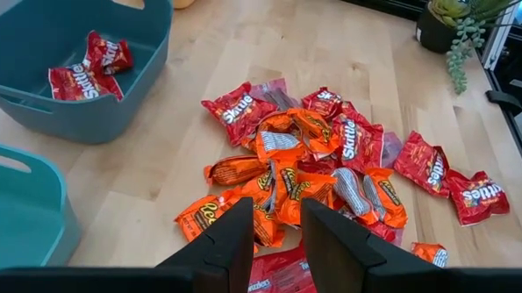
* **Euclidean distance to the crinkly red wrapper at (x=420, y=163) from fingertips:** 12.5 inches
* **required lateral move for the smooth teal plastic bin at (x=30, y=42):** left
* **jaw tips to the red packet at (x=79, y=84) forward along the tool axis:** 9.7 inches
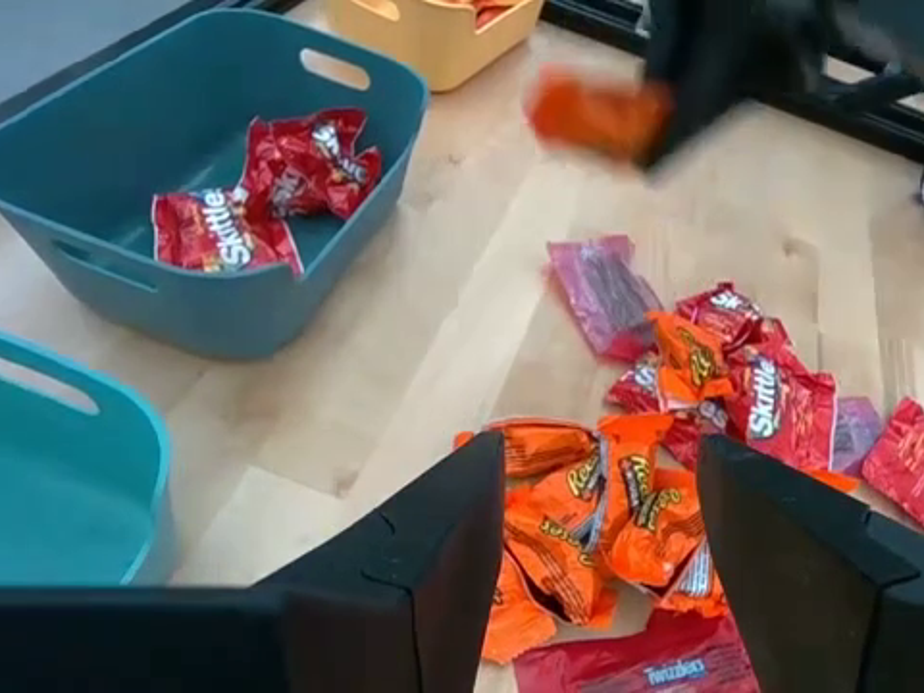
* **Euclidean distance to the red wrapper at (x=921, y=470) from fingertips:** 13.0 inches
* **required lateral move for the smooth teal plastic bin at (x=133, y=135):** left
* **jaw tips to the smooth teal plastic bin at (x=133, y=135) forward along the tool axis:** 10.2 inches
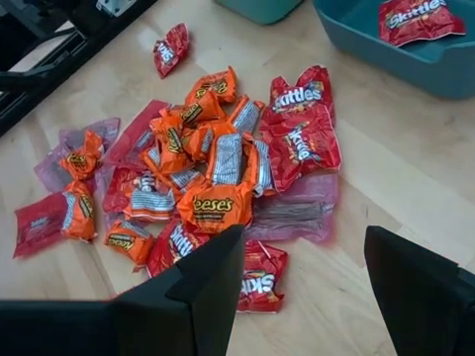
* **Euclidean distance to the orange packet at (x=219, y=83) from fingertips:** 12.4 inches
